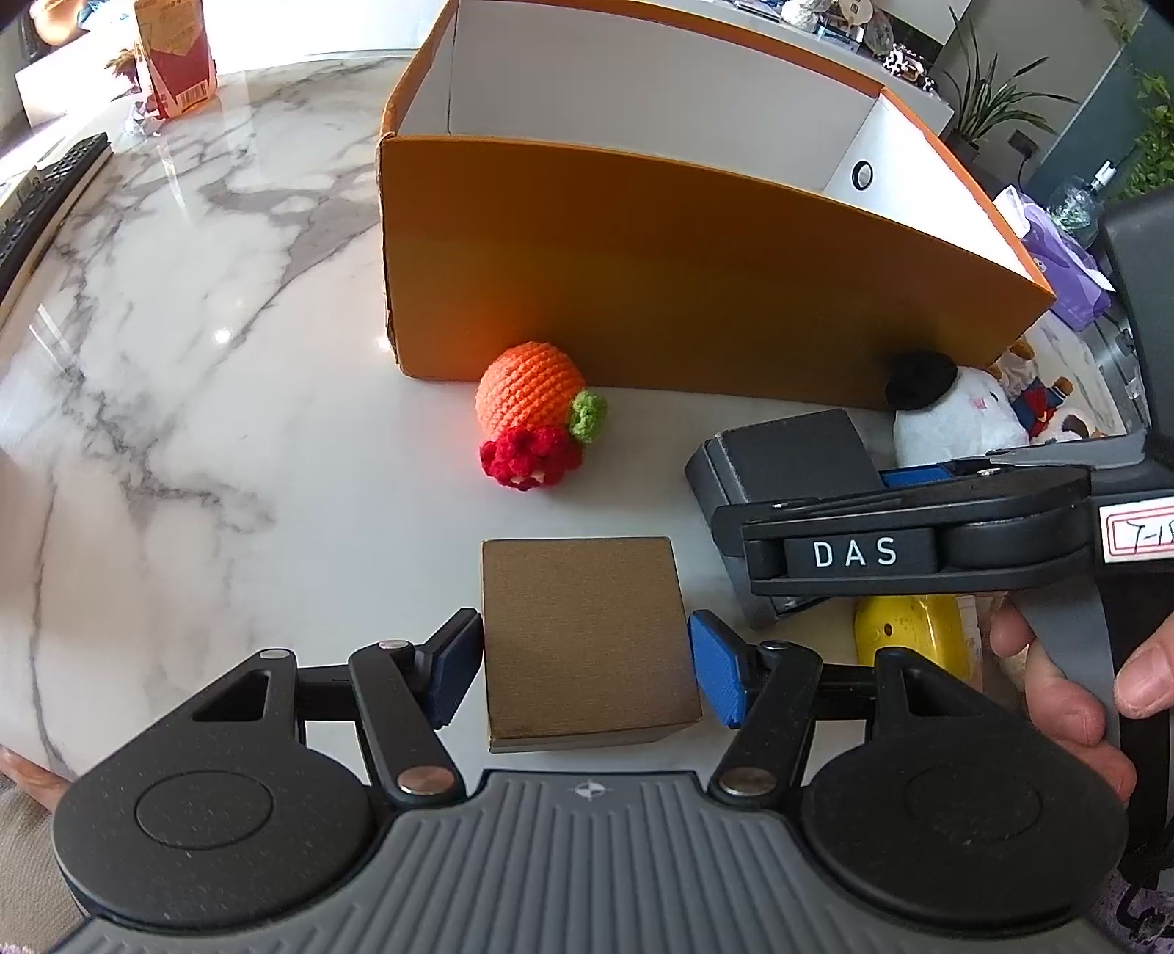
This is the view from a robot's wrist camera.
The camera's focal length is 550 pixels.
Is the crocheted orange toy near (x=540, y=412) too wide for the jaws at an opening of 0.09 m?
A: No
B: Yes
A

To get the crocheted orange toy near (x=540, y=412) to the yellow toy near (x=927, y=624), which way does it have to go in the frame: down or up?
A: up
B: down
B

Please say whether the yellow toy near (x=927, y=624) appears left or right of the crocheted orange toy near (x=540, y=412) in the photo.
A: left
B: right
B

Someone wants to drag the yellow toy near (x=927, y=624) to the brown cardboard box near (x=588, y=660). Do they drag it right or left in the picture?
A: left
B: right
A

